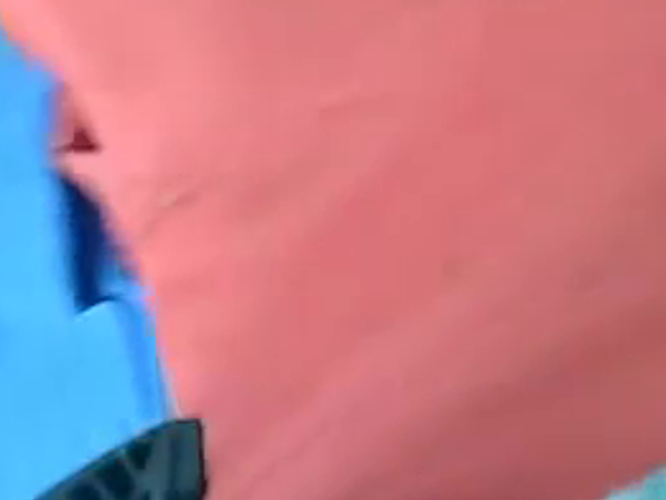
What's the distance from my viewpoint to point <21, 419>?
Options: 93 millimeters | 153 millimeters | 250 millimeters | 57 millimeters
250 millimeters
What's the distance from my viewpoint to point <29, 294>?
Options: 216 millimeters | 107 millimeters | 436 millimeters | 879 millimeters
216 millimeters
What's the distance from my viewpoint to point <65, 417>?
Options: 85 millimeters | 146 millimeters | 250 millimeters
250 millimeters
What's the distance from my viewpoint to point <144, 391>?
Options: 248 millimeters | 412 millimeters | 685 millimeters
248 millimeters
